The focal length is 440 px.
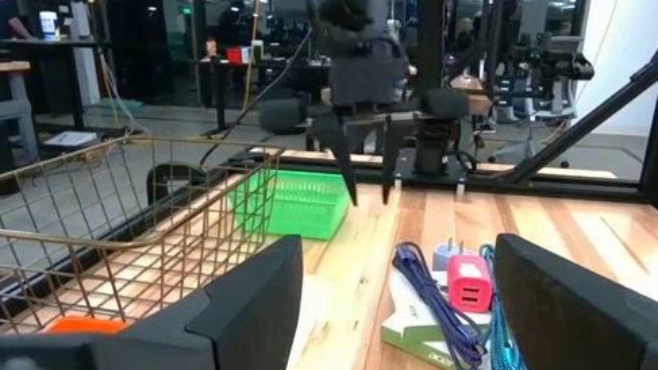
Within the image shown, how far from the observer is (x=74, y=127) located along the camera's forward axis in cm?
394.0

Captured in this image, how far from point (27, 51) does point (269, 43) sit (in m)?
1.944

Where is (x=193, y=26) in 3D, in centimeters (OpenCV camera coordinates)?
(-125.7, -148.8, 417.5)

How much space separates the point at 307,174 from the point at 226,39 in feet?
12.786

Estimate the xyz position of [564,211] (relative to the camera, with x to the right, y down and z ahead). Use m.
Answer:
(0.368, 0.041, 0.655)

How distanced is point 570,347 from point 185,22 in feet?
15.150

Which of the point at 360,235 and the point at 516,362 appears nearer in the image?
the point at 516,362

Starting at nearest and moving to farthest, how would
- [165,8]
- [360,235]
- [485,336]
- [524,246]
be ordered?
[524,246]
[485,336]
[360,235]
[165,8]

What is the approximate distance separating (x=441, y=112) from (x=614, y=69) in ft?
13.425

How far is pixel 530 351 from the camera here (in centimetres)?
8.6

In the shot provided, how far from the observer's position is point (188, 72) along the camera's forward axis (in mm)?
4327

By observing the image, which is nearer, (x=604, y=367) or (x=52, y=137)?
(x=604, y=367)

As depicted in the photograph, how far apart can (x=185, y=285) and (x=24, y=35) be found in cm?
413.0

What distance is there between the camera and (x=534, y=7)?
3.564m

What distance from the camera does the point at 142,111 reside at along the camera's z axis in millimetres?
4477

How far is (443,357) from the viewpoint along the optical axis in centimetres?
34.0

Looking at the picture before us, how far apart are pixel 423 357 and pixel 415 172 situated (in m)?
0.458

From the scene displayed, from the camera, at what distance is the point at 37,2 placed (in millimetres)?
3754

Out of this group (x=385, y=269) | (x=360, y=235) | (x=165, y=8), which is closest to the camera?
(x=385, y=269)

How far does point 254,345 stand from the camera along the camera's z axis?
0.074 meters

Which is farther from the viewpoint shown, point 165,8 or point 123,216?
point 165,8

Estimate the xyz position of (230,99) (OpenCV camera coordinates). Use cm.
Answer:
(-93.6, -82.3, 426.8)

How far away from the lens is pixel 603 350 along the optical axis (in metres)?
0.063
